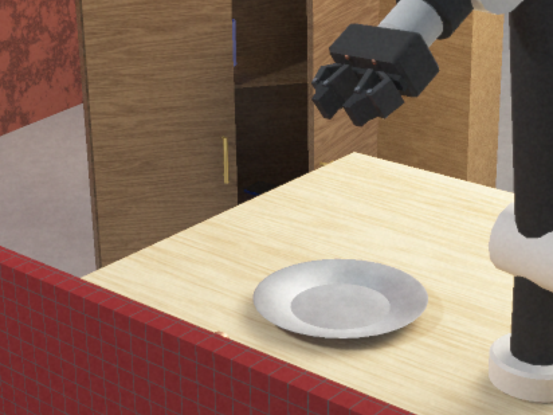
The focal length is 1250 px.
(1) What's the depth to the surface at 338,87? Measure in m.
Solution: Its depth is about 1.08 meters.
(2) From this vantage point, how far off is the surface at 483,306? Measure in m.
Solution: The depth is 1.55 meters.
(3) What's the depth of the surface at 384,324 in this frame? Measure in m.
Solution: I'd estimate 1.49 meters.
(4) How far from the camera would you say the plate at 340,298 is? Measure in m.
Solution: 1.57 meters, roughly.
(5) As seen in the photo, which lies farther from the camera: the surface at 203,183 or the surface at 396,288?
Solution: I'd go with the surface at 203,183.
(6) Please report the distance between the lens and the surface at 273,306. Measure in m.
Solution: Approximately 1.53 meters.
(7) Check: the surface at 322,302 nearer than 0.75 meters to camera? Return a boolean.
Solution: False
